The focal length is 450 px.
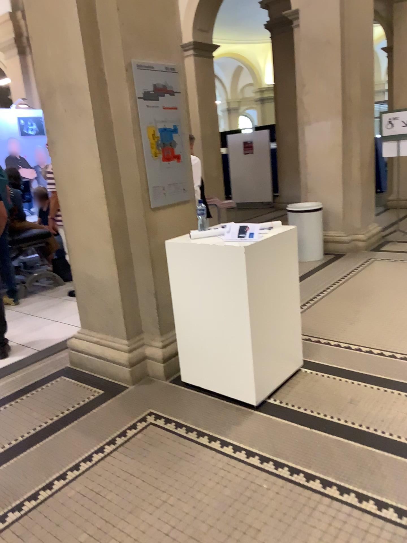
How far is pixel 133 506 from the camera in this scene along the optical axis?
79.3 inches

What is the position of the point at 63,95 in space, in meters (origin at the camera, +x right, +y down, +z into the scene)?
(-0.91, -1.12, 2.91)

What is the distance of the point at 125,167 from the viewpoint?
116 inches

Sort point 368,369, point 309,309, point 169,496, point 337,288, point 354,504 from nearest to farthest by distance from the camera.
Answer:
point 354,504 < point 169,496 < point 368,369 < point 309,309 < point 337,288

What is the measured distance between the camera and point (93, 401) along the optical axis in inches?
117

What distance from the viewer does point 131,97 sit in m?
2.84

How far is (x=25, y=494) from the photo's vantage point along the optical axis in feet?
7.06

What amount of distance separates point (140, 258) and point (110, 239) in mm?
234

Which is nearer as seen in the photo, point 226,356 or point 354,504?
point 354,504

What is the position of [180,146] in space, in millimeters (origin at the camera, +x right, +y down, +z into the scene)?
(-170, -872, 3188)

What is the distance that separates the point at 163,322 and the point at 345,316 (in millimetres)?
1720

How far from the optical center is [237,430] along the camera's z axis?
2.49 m

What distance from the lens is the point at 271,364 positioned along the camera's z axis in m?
2.79

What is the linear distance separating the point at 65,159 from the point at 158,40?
38.9 inches

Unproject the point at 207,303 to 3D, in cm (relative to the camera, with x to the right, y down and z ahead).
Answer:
(2, 20, 269)

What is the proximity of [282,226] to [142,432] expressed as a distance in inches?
57.6

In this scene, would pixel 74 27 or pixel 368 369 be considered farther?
pixel 368 369

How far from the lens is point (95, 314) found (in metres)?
3.31

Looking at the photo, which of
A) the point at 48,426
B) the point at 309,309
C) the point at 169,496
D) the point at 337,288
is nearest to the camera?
the point at 169,496

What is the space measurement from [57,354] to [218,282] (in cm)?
185

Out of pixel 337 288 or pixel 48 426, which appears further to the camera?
pixel 337 288

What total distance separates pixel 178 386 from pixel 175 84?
2054 millimetres

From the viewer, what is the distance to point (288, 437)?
2396 mm
